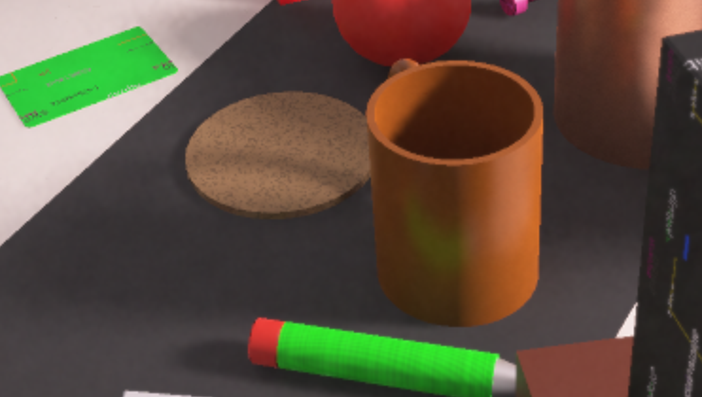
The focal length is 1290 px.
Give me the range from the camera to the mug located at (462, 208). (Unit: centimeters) 47.8
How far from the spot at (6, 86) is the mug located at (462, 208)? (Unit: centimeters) 29.6
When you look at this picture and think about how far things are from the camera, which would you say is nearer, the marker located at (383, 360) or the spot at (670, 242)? spot at (670, 242)
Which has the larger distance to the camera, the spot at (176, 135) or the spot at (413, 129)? spot at (176, 135)
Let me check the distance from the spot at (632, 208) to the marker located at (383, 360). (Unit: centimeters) 14.4
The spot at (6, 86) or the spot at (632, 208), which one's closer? spot at (632, 208)
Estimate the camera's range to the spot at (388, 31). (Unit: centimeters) 61.6
